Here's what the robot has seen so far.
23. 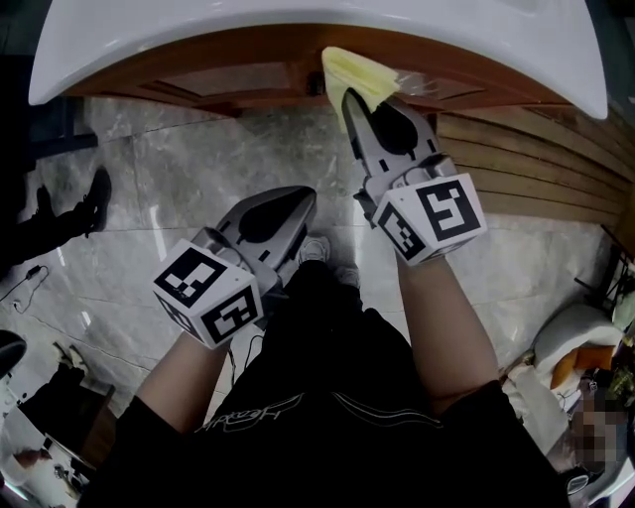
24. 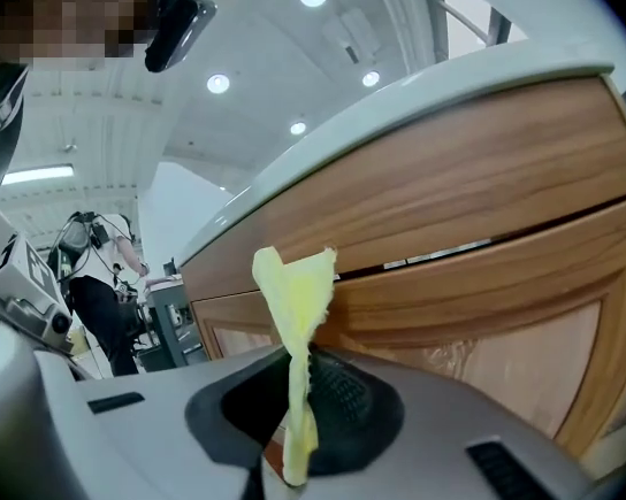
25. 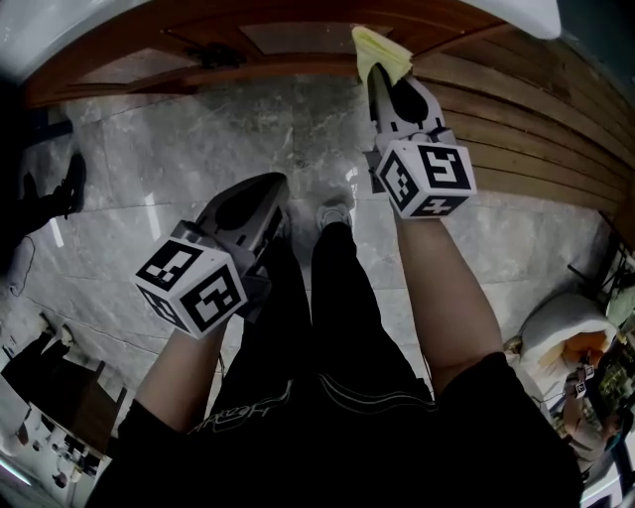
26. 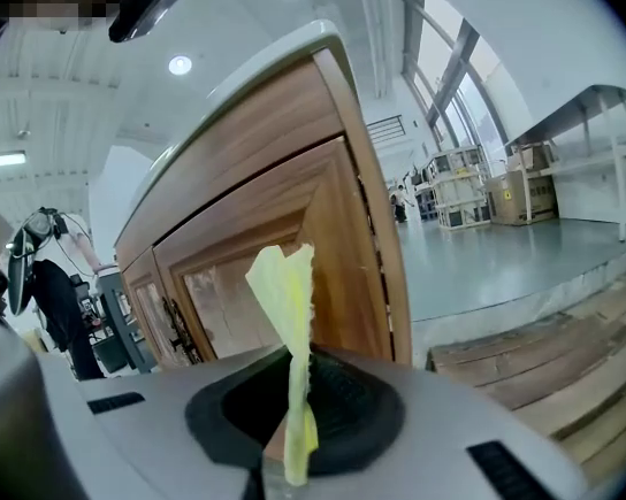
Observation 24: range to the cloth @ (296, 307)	9 cm
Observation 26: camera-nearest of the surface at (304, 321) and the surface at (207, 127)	the surface at (304, 321)
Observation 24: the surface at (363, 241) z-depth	10 cm
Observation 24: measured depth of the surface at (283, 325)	9 cm
